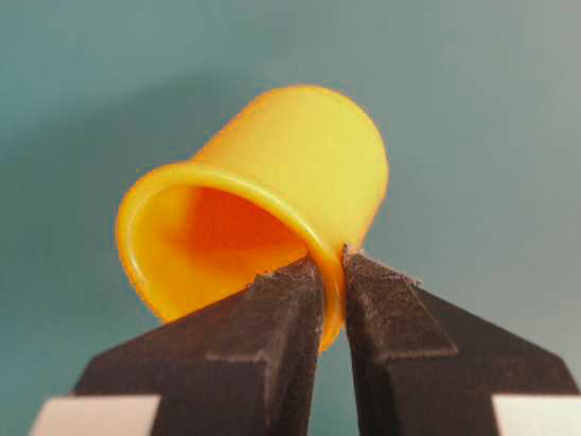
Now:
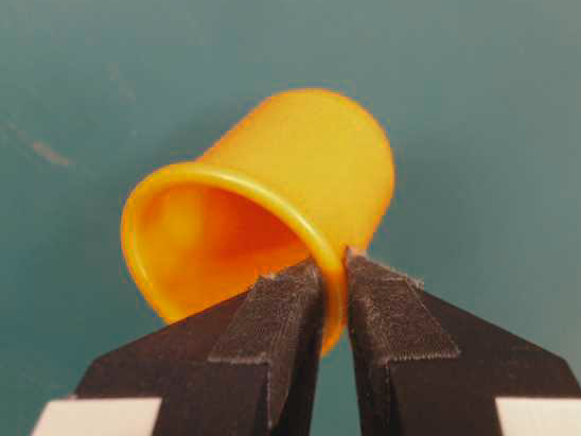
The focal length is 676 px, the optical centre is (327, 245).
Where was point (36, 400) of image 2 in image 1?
out of view
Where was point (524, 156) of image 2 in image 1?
[457, 44]
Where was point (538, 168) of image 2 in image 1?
[468, 61]
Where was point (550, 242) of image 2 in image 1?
[456, 147]
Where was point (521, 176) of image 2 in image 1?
[448, 66]
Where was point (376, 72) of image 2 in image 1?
out of view
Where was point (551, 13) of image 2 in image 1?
out of view
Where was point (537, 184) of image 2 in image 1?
[461, 78]
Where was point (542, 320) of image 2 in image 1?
[421, 232]
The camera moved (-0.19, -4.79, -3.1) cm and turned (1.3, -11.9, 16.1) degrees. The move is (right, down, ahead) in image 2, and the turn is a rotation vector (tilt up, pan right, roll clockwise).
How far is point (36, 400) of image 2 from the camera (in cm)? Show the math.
Same point in image 1: out of view, so can't triangulate
Depth ≈ 35.1 cm
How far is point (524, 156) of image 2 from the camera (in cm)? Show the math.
Same point in image 1: (457, 44)
Lens distortion: small
Without the rotation = (457, 44) rotated by (-1.3, 11.9, -16.1) degrees = (544, 0)
Shift in y = 0 - 156 = -156 px
Pixels from centre = 0 - 245 = -245 px
Depth = (focal length × move down - pixels from centre × move ahead) / shift = (676 × (-4.79) - (-245) × (-3.1)) / (-156) = (-3238.04 - 759.5) / (-156) = -3997.54 / (-156) = 25.6 cm
